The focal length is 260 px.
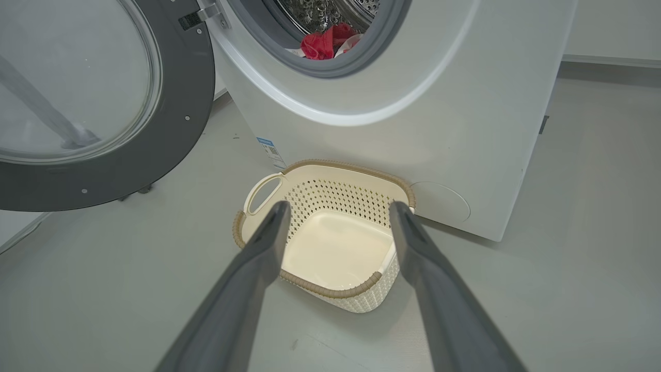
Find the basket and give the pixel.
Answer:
(330, 291)

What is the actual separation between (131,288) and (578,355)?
0.872 metres

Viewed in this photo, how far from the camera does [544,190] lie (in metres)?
0.489

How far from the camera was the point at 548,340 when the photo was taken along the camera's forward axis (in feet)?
1.097

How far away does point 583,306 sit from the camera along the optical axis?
347 mm

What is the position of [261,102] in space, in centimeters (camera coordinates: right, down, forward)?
(-13.6, -20.8, 50.6)

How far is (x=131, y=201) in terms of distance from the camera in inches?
35.86

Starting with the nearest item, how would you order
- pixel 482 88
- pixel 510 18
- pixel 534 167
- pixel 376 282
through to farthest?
pixel 510 18 → pixel 482 88 → pixel 376 282 → pixel 534 167

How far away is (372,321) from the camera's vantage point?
417 mm

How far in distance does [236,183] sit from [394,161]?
550 millimetres

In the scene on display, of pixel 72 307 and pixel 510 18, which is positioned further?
pixel 72 307

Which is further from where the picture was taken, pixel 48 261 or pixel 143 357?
pixel 48 261

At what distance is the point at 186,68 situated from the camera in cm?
41.5

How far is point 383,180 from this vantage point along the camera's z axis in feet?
1.483

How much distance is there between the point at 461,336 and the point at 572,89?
936mm

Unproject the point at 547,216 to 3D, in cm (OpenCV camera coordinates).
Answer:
(40.0, 1.9, 45.2)

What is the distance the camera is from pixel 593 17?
1.833 feet

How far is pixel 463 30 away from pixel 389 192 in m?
0.259
